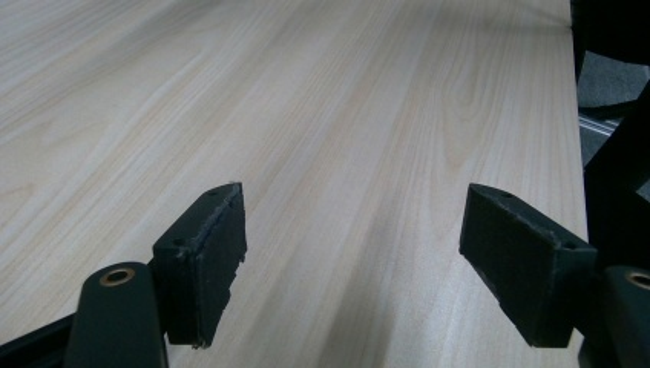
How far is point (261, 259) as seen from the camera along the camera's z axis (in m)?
0.135

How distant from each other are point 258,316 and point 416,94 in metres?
0.153

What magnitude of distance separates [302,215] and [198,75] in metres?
0.106

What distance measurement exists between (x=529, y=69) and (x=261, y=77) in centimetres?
18.4

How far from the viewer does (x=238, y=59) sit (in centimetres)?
20.0

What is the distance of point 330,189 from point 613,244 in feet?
0.809

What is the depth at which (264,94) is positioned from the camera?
0.186 meters

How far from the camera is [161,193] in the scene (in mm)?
145

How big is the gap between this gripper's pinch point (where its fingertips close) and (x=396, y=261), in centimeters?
4.2

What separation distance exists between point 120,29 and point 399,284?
0.217 m

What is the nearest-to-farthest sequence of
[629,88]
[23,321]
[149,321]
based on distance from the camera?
1. [149,321]
2. [23,321]
3. [629,88]

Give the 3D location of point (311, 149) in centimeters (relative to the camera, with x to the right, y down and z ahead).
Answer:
(-0.7, -1.8, 16.9)

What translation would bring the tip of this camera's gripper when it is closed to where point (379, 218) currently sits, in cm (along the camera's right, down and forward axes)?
(1.5, 0.8, 3.8)

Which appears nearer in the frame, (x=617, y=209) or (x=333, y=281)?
(x=333, y=281)

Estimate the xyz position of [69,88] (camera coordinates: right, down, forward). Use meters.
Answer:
(-0.133, -0.050, 0.172)

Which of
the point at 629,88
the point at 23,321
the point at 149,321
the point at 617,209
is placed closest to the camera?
the point at 149,321

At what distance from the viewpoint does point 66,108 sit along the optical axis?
0.540 feet

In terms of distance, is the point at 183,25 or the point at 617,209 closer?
the point at 183,25

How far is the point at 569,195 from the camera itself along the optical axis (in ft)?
0.564

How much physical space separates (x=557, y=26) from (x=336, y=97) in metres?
0.212

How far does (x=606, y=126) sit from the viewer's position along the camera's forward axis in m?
1.179

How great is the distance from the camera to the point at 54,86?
0.563ft

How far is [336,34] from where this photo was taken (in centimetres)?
22.5

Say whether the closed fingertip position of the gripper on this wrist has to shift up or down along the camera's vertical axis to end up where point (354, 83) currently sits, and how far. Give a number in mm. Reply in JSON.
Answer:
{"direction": "up", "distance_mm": 68}

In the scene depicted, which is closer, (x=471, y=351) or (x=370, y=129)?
(x=471, y=351)

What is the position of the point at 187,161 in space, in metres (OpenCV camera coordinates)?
(-0.065, -0.011, 0.156)

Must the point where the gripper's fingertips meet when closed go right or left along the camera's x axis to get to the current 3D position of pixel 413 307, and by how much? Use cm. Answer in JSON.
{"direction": "right", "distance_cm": 2.5}
